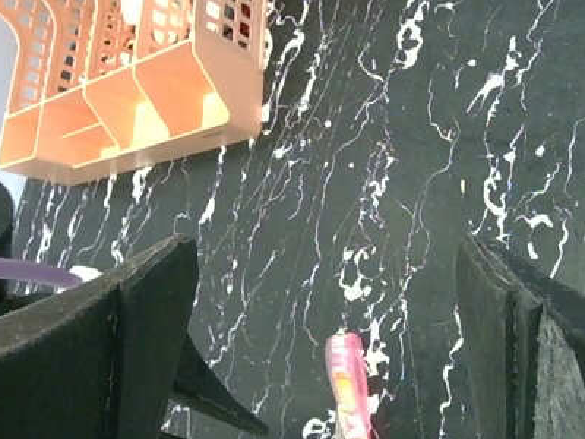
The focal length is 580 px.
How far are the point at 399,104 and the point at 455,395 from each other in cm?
22.2

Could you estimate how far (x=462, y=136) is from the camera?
411 millimetres

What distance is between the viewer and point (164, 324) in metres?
0.12

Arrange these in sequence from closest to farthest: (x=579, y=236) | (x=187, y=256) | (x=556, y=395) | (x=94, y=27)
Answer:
(x=556, y=395)
(x=187, y=256)
(x=579, y=236)
(x=94, y=27)

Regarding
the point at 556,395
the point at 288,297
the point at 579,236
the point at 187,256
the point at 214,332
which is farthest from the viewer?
the point at 214,332

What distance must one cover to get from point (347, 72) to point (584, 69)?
0.661ft

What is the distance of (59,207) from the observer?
0.76 m

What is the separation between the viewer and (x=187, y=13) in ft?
2.01

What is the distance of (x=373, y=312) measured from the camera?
433 millimetres

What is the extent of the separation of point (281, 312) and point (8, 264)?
10.48 inches

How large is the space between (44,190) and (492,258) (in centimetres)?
77.0

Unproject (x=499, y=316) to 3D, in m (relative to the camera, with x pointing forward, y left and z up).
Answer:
(0.106, -0.039, -0.018)

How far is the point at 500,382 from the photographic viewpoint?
106 millimetres

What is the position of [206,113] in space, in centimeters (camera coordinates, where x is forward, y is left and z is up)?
(60.1, 8.7, 11.0)

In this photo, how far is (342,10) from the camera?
511 millimetres

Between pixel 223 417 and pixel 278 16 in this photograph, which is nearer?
pixel 223 417

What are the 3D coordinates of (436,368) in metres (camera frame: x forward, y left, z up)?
(0.393, -0.099, -0.101)

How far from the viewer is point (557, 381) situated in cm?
7.8

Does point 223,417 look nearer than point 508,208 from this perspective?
Yes

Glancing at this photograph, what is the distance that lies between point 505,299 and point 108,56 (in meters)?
0.61

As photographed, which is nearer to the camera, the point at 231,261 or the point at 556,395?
the point at 556,395

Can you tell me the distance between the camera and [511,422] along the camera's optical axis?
10.1 centimetres

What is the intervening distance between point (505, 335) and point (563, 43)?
0.34m
